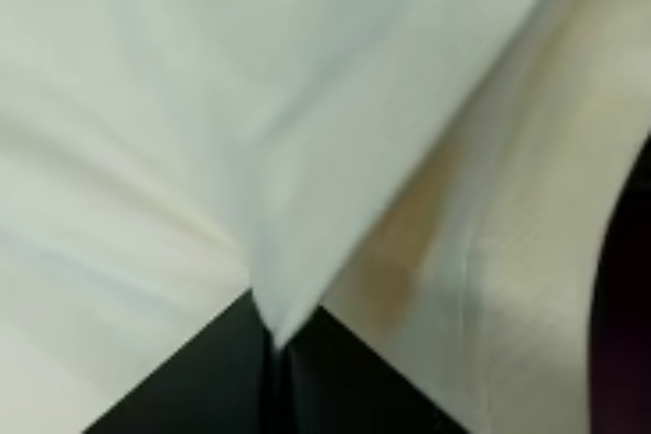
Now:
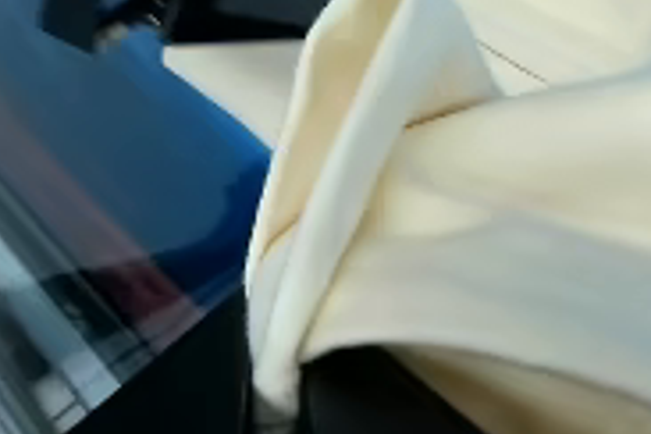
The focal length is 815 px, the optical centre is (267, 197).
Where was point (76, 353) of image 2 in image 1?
out of view
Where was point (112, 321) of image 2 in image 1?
out of view
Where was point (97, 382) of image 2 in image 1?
out of view
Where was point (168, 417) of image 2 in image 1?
on the gripper
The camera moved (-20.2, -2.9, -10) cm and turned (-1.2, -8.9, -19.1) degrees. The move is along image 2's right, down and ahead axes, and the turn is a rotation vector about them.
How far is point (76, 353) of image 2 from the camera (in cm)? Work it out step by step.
Match in image 1: out of view, so can't triangulate
Estimated depth ≈ 66.9 cm
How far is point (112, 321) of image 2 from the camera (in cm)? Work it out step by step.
Match in image 1: out of view, so can't triangulate
Estimated depth ≈ 66.1 cm
